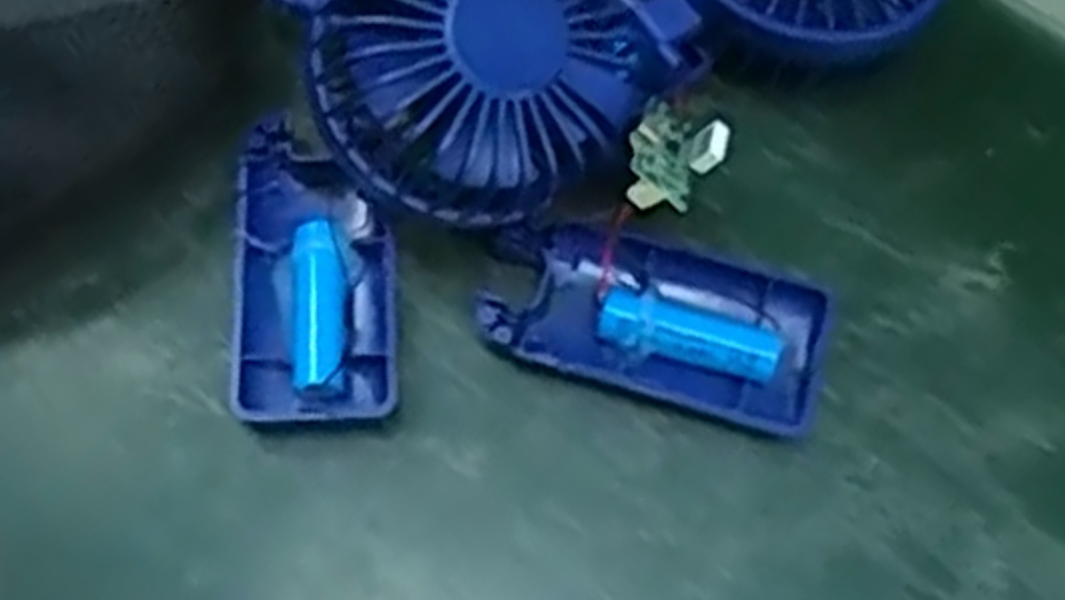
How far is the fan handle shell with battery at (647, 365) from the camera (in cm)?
38.2
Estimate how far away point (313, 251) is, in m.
0.384
